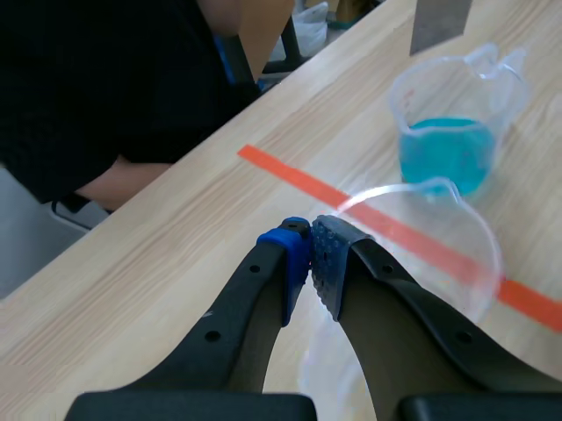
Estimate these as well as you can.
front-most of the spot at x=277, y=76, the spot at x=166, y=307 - The spot at x=166, y=307
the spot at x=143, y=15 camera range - 0.48 m
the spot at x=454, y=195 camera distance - 0.29 m
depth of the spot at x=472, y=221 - 0.28 m
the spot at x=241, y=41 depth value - 1.15 m
